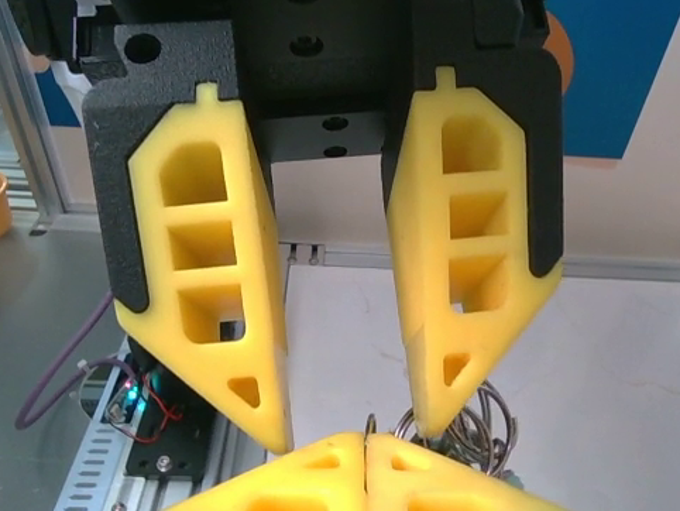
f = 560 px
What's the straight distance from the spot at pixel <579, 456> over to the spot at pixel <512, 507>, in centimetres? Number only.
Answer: 54.0
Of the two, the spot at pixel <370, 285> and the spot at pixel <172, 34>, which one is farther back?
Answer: spot at pixel <370, 285>
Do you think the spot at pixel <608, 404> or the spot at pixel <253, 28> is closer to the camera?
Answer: spot at pixel <253, 28>
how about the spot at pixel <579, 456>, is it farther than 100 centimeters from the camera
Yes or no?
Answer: No
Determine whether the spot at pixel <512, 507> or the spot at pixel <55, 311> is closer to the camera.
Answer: spot at pixel <512, 507>
